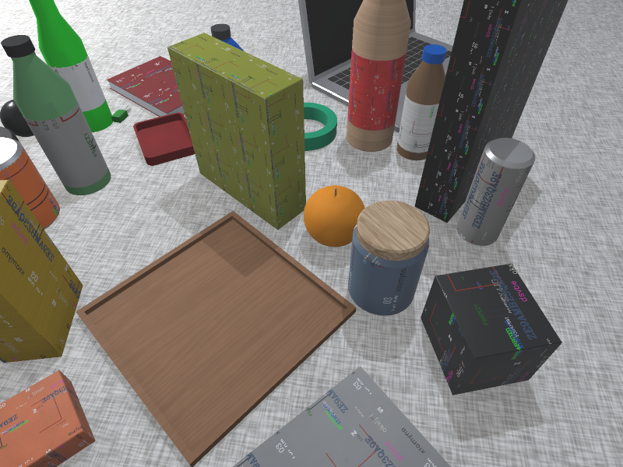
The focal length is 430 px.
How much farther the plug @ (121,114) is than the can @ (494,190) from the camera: 26.2 cm.
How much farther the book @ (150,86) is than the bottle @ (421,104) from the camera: 19.3 cm.
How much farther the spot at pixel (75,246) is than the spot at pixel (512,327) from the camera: 17.4 cm.
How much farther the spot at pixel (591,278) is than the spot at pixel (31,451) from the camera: 15.1 cm.
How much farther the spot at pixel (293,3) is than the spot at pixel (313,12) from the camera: 36.2 cm.
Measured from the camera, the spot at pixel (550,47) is 92.6 cm away.
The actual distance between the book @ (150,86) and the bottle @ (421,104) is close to 50.0 cm.
